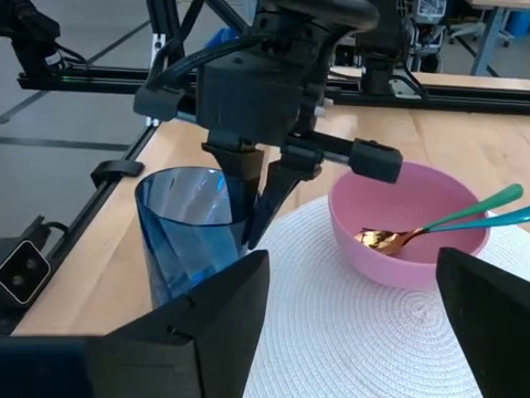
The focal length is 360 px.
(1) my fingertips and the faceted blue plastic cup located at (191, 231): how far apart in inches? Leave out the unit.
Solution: 6.2
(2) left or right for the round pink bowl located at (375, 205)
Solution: right
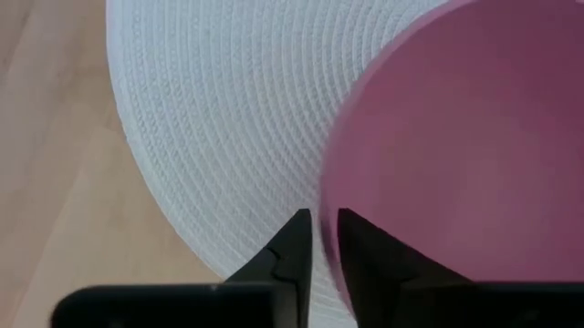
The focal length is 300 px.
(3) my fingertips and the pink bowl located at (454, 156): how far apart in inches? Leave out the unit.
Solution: 2.8
